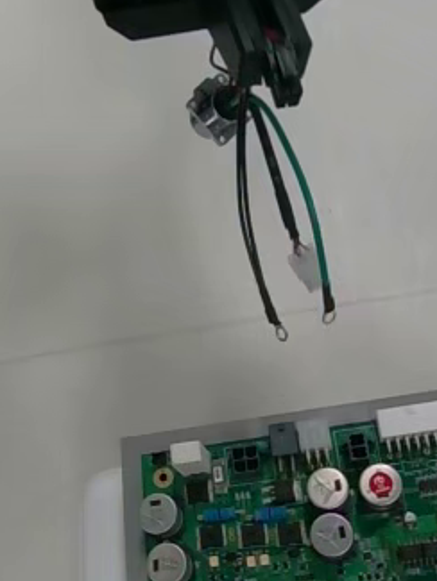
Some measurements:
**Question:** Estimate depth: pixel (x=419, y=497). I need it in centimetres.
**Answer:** Around 29.9 cm.

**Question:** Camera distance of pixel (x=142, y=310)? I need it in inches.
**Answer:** The depth is 21.6 in.

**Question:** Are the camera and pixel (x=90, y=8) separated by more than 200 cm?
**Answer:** no

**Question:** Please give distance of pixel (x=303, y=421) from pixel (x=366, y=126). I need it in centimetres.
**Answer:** Somewhere around 34.3 cm.

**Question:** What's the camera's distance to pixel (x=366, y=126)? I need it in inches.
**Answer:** That's 23.3 in.

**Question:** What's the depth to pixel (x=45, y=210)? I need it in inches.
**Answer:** Around 24.3 in.

